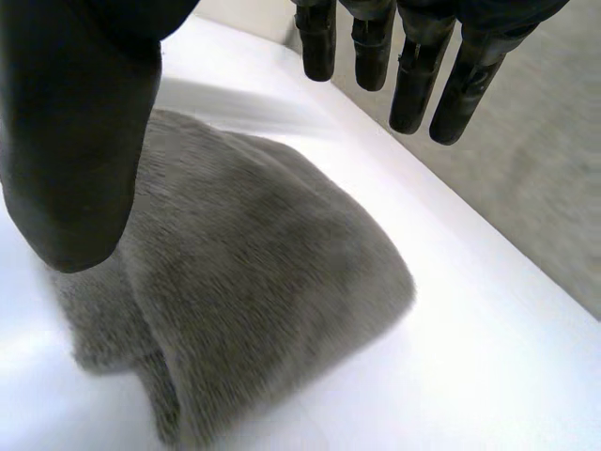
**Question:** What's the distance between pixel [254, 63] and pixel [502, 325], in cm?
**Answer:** 57.2 cm or so.

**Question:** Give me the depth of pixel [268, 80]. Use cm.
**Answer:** I'd say 63.8 cm.

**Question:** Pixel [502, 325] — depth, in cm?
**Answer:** 41.8 cm or so.

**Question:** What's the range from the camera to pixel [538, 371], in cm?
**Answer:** Approximately 38.7 cm.

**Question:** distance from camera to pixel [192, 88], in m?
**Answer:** I'd say 0.470 m.

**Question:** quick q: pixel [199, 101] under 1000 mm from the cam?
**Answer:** yep

